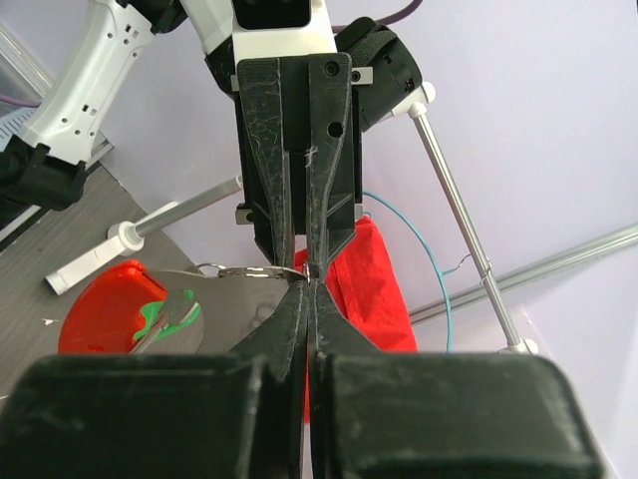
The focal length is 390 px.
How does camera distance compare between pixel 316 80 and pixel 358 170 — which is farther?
pixel 358 170

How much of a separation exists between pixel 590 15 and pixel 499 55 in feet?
0.476

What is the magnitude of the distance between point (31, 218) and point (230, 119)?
0.368 meters

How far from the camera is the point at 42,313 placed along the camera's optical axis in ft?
1.684

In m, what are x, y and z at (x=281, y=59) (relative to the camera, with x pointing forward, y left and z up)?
(0.202, 0.017, 0.095)

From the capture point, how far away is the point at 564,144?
29.72 inches

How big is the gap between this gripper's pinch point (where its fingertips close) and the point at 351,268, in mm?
548

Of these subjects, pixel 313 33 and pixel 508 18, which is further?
pixel 508 18

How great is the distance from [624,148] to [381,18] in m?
0.540

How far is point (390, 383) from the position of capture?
0.033 metres

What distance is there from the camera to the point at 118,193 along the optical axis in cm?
74.2

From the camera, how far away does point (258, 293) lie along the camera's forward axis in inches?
5.89

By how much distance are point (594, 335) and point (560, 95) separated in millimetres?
471

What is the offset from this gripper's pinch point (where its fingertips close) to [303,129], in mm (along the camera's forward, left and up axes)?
(57, 3, 78)

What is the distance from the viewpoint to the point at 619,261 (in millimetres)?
852

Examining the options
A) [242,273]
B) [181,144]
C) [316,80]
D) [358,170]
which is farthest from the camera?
[181,144]

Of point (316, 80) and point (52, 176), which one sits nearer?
point (316, 80)

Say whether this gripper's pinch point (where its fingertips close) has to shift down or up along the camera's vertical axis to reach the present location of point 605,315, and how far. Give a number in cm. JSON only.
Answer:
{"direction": "down", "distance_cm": 12.8}

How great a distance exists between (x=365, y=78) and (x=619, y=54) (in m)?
0.709

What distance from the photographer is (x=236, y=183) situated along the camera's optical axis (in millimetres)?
612

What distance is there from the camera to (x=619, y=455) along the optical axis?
2.086 feet

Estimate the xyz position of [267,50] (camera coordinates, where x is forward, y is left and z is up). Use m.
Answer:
(0.212, 0.025, 0.105)

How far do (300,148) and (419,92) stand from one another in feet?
1.262

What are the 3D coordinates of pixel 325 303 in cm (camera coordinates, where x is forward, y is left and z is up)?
(11.6, -0.4, -1.8)

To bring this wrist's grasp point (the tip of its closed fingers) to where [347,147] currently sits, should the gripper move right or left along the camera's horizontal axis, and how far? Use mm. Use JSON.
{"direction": "right", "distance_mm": 20}

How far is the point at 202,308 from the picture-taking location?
0.150m

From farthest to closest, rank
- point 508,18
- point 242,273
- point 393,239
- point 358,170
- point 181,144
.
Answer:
point 393,239, point 181,144, point 508,18, point 358,170, point 242,273
